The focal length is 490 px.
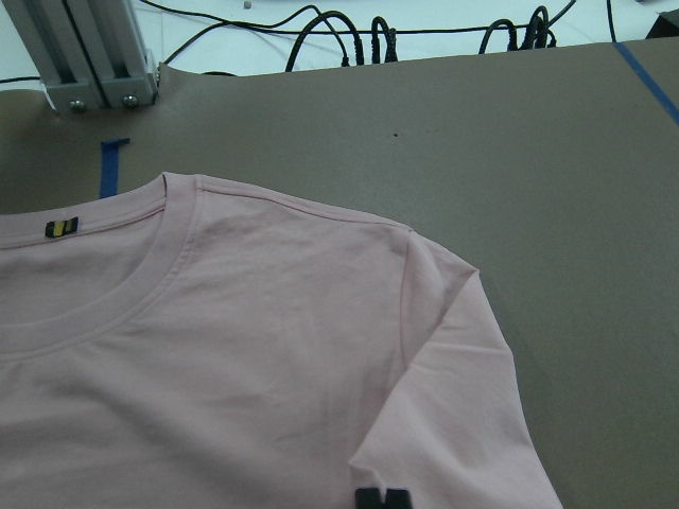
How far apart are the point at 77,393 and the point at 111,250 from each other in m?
0.08

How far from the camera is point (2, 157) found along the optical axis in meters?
0.31

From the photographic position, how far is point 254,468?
0.21 metres

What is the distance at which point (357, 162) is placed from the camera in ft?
1.05

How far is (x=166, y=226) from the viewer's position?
0.28m

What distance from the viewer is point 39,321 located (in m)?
0.25

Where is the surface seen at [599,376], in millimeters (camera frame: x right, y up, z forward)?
(131, -63, 247)

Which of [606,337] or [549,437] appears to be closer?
[549,437]

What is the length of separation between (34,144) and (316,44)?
345 mm

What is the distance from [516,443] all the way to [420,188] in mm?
159

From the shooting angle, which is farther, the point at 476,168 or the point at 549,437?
the point at 476,168

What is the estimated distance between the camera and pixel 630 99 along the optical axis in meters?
0.37

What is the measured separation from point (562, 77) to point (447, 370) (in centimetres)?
27.1

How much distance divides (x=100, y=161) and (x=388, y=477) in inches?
9.92

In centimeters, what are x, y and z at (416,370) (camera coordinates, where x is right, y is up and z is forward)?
(3.6, -5.7, 23.6)

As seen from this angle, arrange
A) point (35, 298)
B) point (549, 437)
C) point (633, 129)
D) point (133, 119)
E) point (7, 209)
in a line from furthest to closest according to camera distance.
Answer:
point (633, 129), point (133, 119), point (7, 209), point (35, 298), point (549, 437)

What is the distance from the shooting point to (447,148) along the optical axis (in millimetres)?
332

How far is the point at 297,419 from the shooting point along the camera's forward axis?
0.747 feet

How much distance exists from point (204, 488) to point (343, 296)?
0.11 m

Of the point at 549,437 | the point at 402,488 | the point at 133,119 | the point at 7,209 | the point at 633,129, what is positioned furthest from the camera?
the point at 633,129

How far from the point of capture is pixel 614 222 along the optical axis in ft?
1.00

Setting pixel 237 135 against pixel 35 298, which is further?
pixel 237 135

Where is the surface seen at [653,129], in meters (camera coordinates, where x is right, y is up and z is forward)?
(0.227, 0.089, 0.355)
